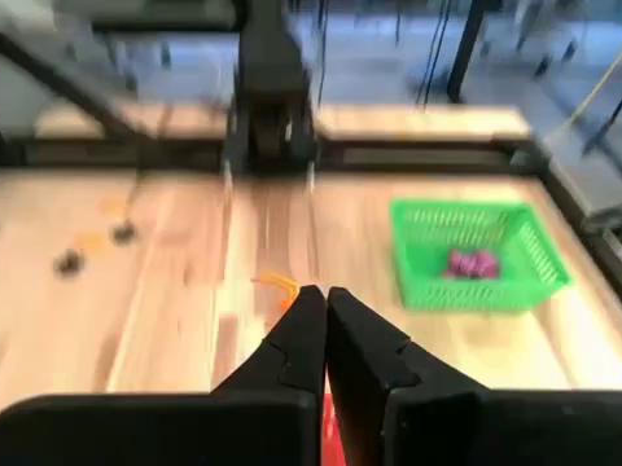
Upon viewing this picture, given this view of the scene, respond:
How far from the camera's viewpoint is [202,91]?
2.368m

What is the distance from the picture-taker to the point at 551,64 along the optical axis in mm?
2961

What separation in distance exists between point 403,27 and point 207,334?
331.6 cm

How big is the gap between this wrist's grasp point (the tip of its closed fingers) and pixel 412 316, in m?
0.326

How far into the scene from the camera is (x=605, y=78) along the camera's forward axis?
9.082ft

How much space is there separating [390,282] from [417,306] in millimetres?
39

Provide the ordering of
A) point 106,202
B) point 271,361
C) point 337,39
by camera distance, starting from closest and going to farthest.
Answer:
1. point 271,361
2. point 106,202
3. point 337,39

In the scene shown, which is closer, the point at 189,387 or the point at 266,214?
the point at 189,387

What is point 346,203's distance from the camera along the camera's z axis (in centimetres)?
52.8

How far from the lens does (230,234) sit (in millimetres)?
478

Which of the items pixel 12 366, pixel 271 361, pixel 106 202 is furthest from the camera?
pixel 106 202

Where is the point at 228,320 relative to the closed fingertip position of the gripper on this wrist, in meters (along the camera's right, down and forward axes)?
(-0.084, 0.065, 0.288)

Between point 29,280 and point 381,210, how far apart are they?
398 millimetres

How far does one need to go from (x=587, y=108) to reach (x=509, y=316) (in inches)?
106.51

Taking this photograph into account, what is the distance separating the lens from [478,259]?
1.479 feet

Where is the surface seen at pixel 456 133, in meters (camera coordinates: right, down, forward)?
(0.217, -0.149, 0.639)

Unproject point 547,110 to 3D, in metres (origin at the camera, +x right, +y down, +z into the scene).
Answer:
(1.368, -0.711, 2.489)

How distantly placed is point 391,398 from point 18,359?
0.409 m

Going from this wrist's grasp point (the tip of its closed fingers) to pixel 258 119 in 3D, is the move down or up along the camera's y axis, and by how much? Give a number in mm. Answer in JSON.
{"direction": "up", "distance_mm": 155}

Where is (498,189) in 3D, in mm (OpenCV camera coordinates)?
(246, -57, 565)

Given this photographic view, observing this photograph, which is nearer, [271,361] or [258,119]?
[271,361]

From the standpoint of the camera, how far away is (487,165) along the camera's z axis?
580 millimetres

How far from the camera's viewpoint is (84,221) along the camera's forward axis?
0.477 meters

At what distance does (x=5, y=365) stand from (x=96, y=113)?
0.972 feet

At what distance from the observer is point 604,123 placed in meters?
2.352

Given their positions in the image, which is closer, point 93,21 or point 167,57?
point 93,21

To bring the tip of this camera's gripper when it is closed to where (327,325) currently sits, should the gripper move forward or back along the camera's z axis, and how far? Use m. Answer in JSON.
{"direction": "back", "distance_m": 0.026}
